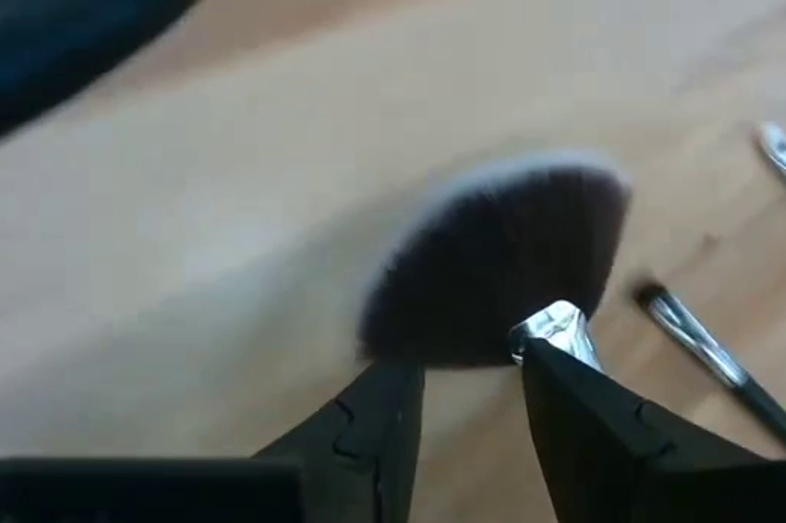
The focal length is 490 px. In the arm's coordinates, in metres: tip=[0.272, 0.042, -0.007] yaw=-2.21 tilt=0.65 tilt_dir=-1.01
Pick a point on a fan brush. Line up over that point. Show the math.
Fan brush: pixel (496, 280)
Going straight down, the gripper lands at: (459, 366)
Gap right in the picture ≈ 0.011 m
Gap up in the picture ≈ 0.022 m
Picture right, in the arm's axes = (cos(yaw), sin(yaw)) = (cos(-2.21), sin(-2.21)) = (-0.597, -0.803)
Picture up, in the arm's axes = (-sin(yaw), cos(yaw)) = (0.803, -0.597)
Move = gap right * picture right + gap up * picture up = 0.011 * (-0.597, -0.803) + 0.022 * (0.803, -0.597) = (0.011, -0.022) m
Target = tip + move = (0.272, 0.042) + (0.011, -0.022) = (0.283, 0.020) m
Length of the move = sqrt(0.011^2 + (-0.022)^2) = 0.025 m
Lined up before moving (within 0.02 m)? 0.025 >= 0.02, so no
